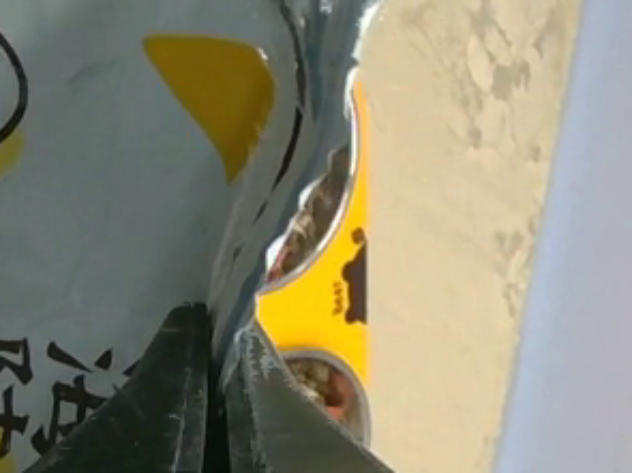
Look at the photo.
How far into the scene is pixel (123, 334), counting from the camera, in millimetres? 151
Distance of pixel (545, 67) from the lens, in millimetres? 701
please estimate depth for pixel (24, 358)
I need it in millimetres. 162
What is the Euclidean distance between pixel (24, 358) and pixel (545, 67), in millimetres? 600
Estimate how far from the lens pixel (123, 7) is. I need it in millimetres. 128
